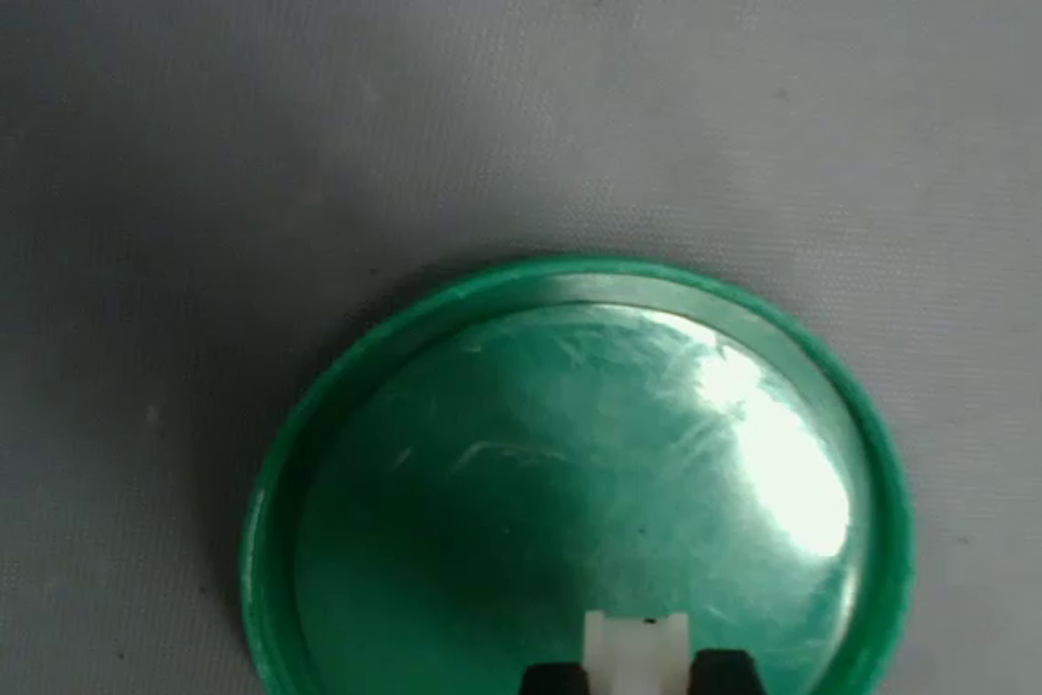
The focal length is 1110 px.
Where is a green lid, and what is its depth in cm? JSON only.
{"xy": [547, 533], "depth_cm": 14.9}
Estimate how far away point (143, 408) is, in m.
0.141
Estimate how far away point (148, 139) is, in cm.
13.1
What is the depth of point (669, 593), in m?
0.153
